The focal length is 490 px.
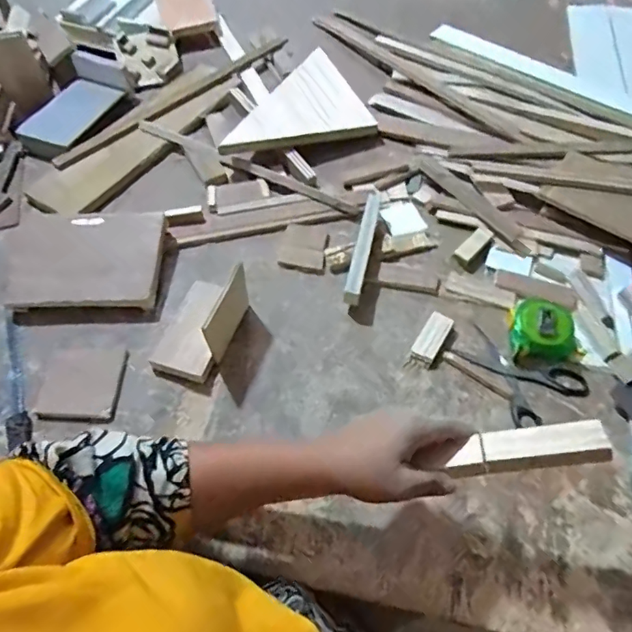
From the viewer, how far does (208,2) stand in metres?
0.924

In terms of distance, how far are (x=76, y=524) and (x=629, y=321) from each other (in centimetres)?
60.4

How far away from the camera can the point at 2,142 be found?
76.8cm

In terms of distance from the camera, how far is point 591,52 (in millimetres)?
908

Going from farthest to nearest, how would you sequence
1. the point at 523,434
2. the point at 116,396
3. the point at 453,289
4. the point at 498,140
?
the point at 498,140 → the point at 453,289 → the point at 116,396 → the point at 523,434

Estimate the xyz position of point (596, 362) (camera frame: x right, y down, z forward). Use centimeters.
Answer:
(32.5, 5.3, 56.7)

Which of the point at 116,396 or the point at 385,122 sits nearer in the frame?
the point at 116,396

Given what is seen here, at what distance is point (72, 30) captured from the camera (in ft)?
3.064

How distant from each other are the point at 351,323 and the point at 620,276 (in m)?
0.355

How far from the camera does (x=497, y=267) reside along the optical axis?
2.106 ft

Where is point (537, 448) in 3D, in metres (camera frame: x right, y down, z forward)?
(0.176, 0.105, 0.388)

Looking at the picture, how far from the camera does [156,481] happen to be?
35.4 centimetres

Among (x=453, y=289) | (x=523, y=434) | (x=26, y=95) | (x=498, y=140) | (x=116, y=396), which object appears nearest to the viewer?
(x=523, y=434)

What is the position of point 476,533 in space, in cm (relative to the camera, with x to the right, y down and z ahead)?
(15.5, 21.0, 47.2)

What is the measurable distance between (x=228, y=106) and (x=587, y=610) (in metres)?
0.818

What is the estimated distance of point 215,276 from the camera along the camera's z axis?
2.088 ft

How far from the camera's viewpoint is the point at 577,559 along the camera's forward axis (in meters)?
0.460

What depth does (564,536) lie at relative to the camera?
1.552 feet

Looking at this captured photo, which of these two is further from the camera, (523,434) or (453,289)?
(453,289)

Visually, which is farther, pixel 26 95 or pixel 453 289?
pixel 26 95

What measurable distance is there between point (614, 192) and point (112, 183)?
0.724m

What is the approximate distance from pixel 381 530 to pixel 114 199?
0.582 meters

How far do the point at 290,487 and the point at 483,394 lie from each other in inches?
10.97
